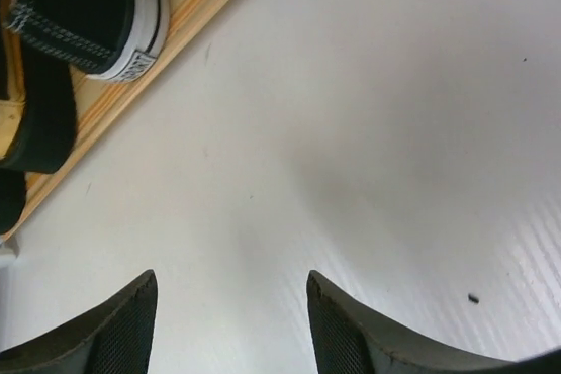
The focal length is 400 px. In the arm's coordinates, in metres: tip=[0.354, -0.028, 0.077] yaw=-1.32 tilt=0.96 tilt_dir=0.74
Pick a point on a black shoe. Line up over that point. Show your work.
Black shoe: at (106, 26)
Where the gripper would land: (300, 259)
Error right in the image: about -0.081 m
Error up in the image: about 0.117 m
Image right, in the arm's axes = (cos(yaw), sin(yaw)) = (cos(-1.32), sin(-1.32)) = (0.248, -0.969)
Image up, in the arm's axes = (-sin(yaw), cos(yaw)) = (0.969, 0.248)
Move = error right * image right + error up * image up = -0.081 * (0.248, -0.969) + 0.117 * (0.969, 0.248) = (0.093, 0.108) m
Goal = tip + move = (0.354, -0.028) + (0.093, 0.108) = (0.447, 0.080) m
Distance to move = sqrt(0.093^2 + 0.108^2) = 0.143 m
Lined up before moving (within 0.02 m)? 0.143 >= 0.02, so no
